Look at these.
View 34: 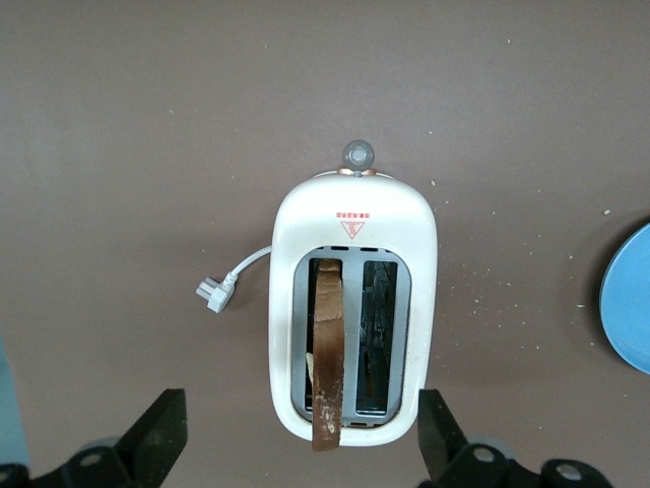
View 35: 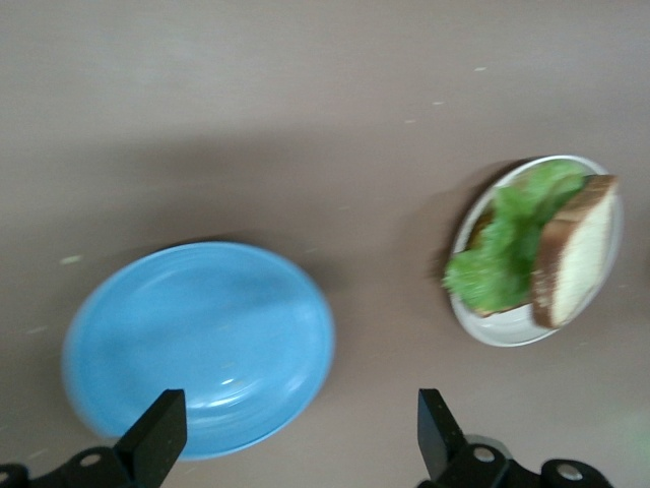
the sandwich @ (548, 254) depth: 32.6 cm
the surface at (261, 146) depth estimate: 29.8 cm
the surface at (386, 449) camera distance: 44.7 cm
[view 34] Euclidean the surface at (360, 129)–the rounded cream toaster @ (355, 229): 18.4 cm
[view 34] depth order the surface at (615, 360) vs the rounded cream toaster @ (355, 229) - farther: the surface at (615, 360)
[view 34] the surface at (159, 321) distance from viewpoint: 48.3 cm
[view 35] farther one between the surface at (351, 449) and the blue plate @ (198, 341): the surface at (351, 449)
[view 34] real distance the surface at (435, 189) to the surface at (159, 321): 36.6 cm
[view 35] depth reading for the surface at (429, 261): 38.2 cm
